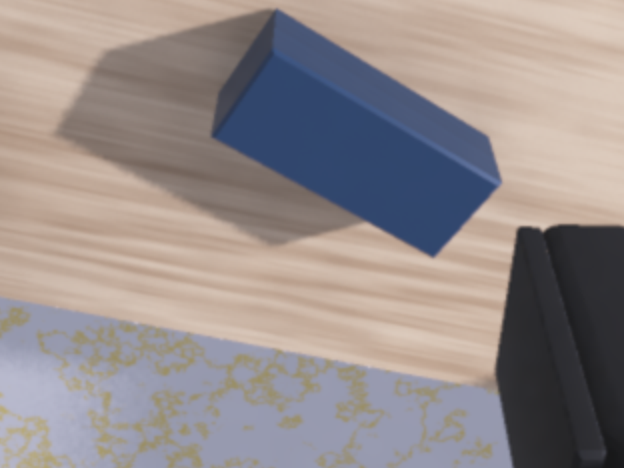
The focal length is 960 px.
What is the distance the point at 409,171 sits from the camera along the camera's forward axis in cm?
26.5

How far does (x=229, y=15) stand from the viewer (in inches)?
10.54

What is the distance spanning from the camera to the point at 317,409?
54.30 inches

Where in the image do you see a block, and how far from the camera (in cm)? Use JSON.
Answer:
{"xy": [355, 137], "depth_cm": 25.9}

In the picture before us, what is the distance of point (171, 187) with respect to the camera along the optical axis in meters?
0.302

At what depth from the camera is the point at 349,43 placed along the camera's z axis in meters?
0.273

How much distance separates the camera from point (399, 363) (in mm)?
347

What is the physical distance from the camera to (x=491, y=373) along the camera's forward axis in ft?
1.147

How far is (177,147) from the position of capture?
0.294 m
